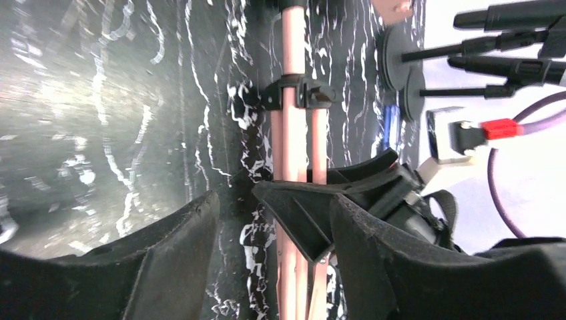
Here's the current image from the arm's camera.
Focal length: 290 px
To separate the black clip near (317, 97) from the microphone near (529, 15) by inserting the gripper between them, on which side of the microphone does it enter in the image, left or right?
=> left
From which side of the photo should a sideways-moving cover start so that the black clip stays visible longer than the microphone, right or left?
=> right
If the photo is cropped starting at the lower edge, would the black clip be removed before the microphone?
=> yes
